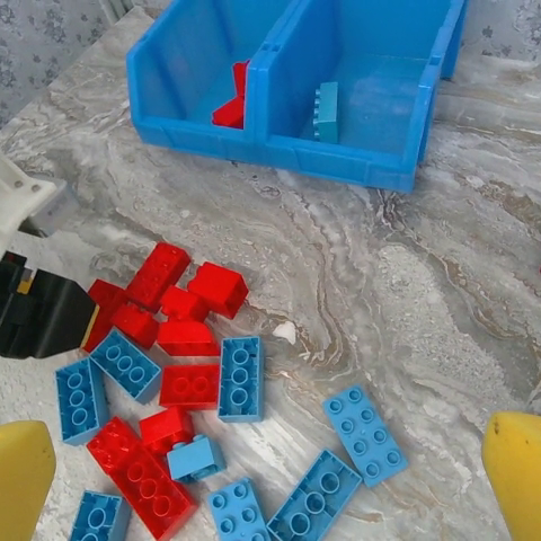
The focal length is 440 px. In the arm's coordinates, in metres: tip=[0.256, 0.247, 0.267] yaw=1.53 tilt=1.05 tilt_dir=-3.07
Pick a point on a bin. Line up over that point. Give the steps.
Bin: at (239, 131)
Where the gripper would land: (341, 527)
Gap right in the picture ≈ -0.060 m
Gap up in the picture ≈ 0.338 m
Picture right, in the arm's axes = (cos(yaw), sin(yaw)) = (cos(1.53), sin(1.53)) = (0.041, 0.999)
Picture up, in the arm's axes = (-sin(yaw), cos(yaw)) = (-0.999, 0.041)
Move = gap right × picture right + gap up × picture up = -0.060 × (0.041, 0.999) + 0.338 × (-0.999, 0.041) = (-0.340, -0.046) m
Goal = tip + move = (0.256, 0.247) + (-0.340, -0.046) = (-0.084, 0.201) m
Distance to move = √((-0.340)² + (-0.046)²) = 0.343 m
Already lined up (within 0.02 m)? 0.343 ≥ 0.02, so no
